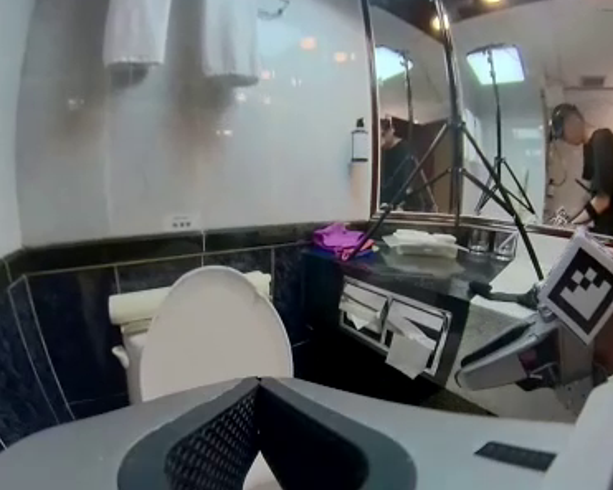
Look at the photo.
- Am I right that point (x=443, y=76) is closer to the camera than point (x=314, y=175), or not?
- nope
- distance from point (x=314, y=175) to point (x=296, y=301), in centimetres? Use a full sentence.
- Going straight from point (x=314, y=175) to point (x=296, y=301) covers 44.9 cm.
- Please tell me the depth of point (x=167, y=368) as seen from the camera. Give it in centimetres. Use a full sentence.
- The distance between the lens and point (x=167, y=368) is 41.3 cm.
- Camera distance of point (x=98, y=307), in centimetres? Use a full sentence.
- By my estimate, point (x=98, y=307) is 48.3 cm from the camera.
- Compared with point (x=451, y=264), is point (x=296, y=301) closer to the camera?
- nope
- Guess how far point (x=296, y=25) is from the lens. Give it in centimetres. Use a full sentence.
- The distance from the camera to point (x=296, y=25) is 71.2 cm.
